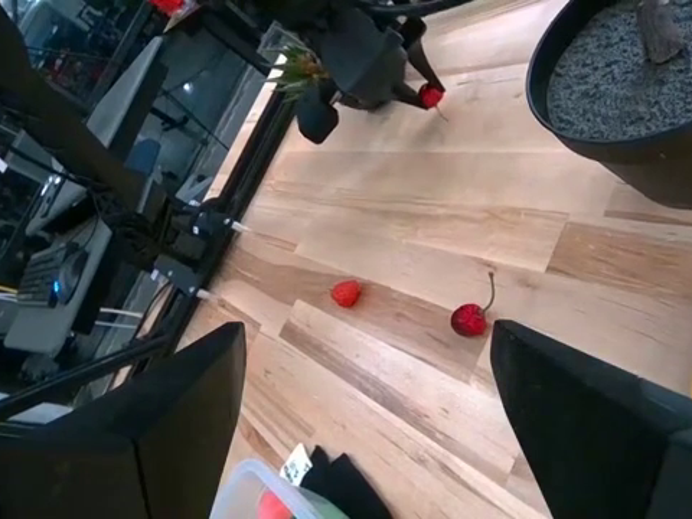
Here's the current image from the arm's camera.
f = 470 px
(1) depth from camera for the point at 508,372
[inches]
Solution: 3.9 in
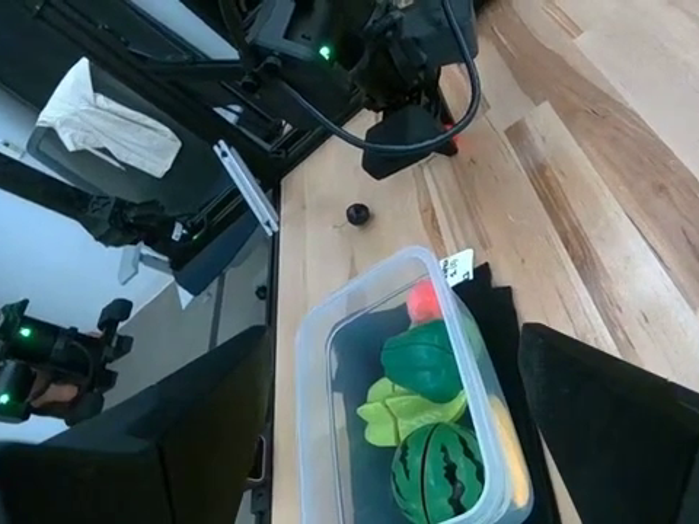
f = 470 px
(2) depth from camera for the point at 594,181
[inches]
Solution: 13.1 in
